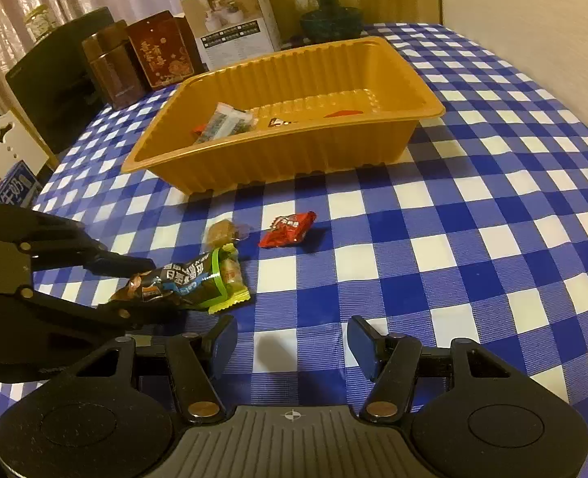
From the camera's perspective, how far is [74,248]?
6.45 inches

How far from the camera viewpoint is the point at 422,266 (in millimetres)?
186

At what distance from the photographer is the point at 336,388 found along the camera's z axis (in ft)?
0.497

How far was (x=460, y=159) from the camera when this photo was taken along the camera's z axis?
240mm

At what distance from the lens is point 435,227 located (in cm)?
20.3

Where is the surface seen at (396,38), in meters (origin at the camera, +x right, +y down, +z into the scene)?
(0.203, -0.399, 0.481)

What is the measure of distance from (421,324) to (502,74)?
433 mm

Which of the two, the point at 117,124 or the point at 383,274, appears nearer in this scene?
the point at 383,274

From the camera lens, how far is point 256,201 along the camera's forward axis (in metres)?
0.259

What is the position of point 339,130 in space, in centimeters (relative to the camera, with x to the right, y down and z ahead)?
(3.4, -8.0, 21.3)

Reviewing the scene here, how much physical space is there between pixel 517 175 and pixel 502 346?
0.162 meters

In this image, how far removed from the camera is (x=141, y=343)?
19.5cm

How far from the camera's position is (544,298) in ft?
0.482

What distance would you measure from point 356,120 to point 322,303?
125 mm

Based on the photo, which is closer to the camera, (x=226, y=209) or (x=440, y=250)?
(x=440, y=250)

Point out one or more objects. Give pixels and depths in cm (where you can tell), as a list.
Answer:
- tray (293, 150): 23.7 cm
- white box (235, 16): 41.7 cm
- packet (199, 280): 18.9 cm
- glass jar (329, 4)

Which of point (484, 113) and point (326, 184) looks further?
point (484, 113)

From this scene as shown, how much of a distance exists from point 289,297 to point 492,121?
0.289m
